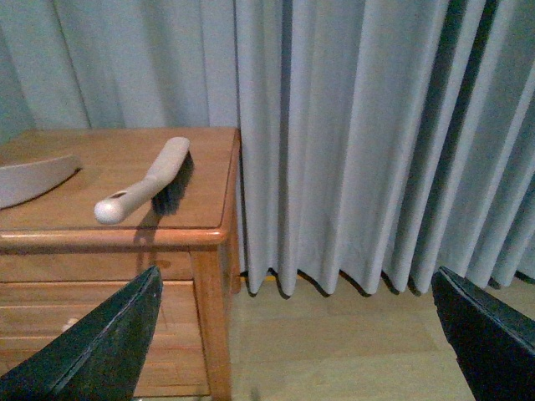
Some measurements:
The side of the gripper that the brush @ (164, 183) is on is the left.
The forward distance from the fingertips along the approach axis to the brush @ (164, 183) is 295 mm.
